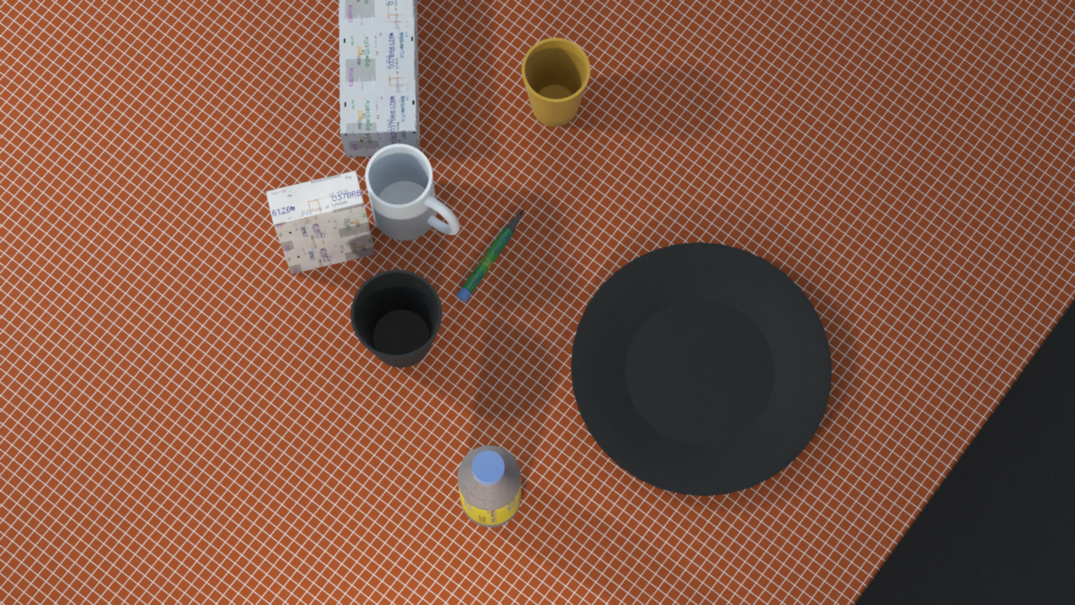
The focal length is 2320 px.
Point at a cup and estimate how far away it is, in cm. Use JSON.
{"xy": [555, 80], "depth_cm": 239.6}
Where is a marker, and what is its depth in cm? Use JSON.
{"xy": [488, 259], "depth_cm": 234.7}
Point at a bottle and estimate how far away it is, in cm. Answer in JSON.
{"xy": [490, 486], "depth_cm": 215.9}
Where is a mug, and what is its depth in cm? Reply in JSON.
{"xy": [405, 194], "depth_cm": 237.4}
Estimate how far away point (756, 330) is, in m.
2.34
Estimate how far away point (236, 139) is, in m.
2.39
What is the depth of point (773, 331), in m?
2.33
